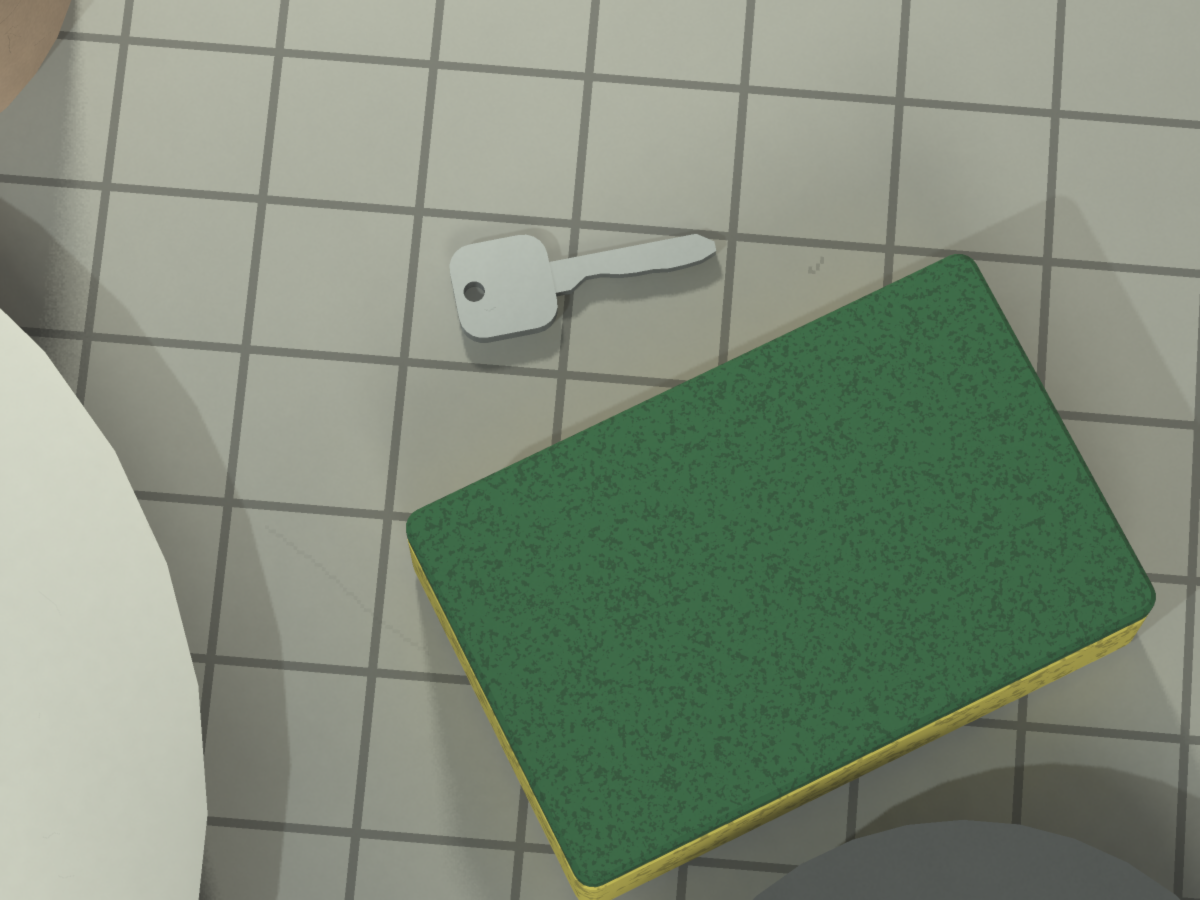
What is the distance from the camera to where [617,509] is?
0.67m

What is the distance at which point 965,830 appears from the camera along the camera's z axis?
2.160 feet

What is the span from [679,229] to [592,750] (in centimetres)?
11.0

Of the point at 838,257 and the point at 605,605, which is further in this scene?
the point at 838,257

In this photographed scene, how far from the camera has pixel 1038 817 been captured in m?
0.68

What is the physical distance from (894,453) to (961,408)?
0.048 ft

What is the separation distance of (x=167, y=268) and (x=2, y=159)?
0.126 feet

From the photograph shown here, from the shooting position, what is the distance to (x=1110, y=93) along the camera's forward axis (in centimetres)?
72.0

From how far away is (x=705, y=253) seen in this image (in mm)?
708

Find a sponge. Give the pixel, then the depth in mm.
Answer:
[777,577], 665 mm

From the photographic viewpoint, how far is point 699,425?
2.205 feet

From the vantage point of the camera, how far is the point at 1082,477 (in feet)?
2.20

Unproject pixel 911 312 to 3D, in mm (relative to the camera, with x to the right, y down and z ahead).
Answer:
(56, -25, 678)

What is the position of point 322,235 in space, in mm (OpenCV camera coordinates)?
(-52, -40, 712)

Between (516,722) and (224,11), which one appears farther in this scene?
(224,11)

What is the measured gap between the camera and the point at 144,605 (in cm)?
67.3

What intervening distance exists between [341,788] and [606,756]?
56 millimetres
